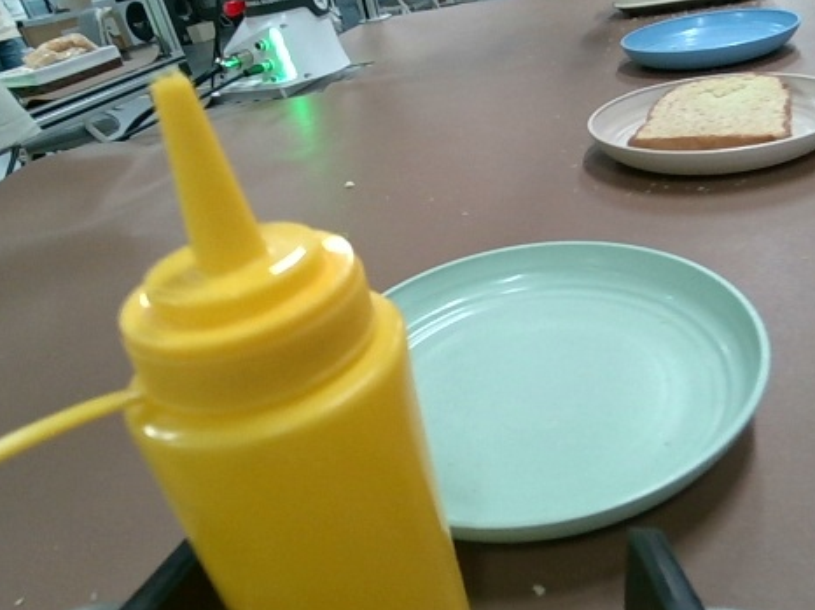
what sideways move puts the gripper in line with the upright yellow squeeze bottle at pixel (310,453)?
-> Left by 15 millimeters
